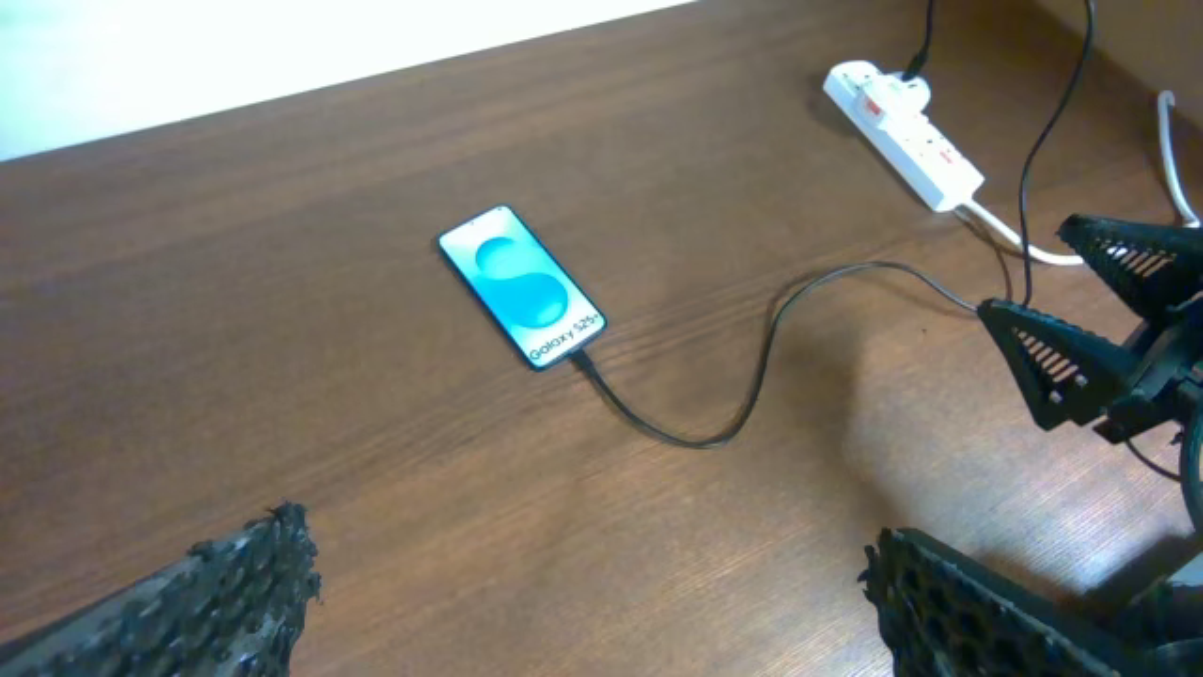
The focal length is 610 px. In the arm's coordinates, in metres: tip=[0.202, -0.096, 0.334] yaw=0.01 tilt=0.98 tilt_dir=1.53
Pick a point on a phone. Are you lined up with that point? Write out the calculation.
Phone: at (549, 318)
Where the gripper would land if lowered vertically: (553, 659)
Error right in the image: about -0.016 m
Error up in the image: about 0.253 m
Image right, in the arm's axes = (cos(yaw), sin(yaw)) = (cos(0.01), sin(0.01)) = (1.000, 0.010)
Image up, in the arm's axes = (-sin(yaw), cos(yaw)) = (-0.010, 1.000)
Move = error right * image right + error up * image up = -0.016 * (1.000, 0.010) + 0.253 * (-0.010, 1.000) = (-0.019, 0.253) m
Goal = tip + move = (0.202, -0.096) + (-0.019, 0.253) = (0.183, 0.157) m
Distance to move = sqrt((-0.019)^2 + 0.253^2) = 0.254 m
Lined up (within 0.02 m)? 0.254 >= 0.02, so no
